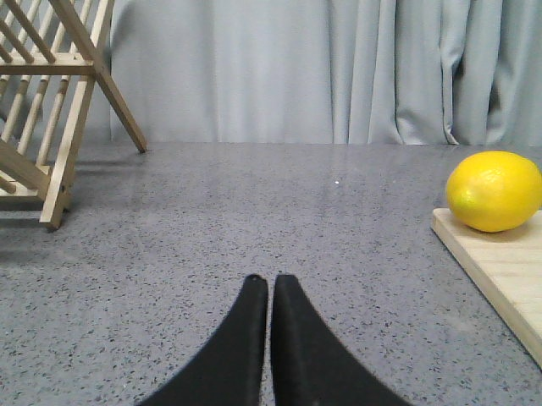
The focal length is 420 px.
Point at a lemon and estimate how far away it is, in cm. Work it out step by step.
Location: (494, 188)
Edges: (494, 150), (494, 231)
Size in the image = 231 − 150 = 81 px
Physical size ≈ 6.7 cm
Distance = focal length × physical size / size in the image = 420 × 6.7 / 81 = 34.7 cm
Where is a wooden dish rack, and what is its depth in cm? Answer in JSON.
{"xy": [32, 177], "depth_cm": 36.7}
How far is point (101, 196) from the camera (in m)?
0.470
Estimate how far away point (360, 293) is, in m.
0.297
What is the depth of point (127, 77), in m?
0.671
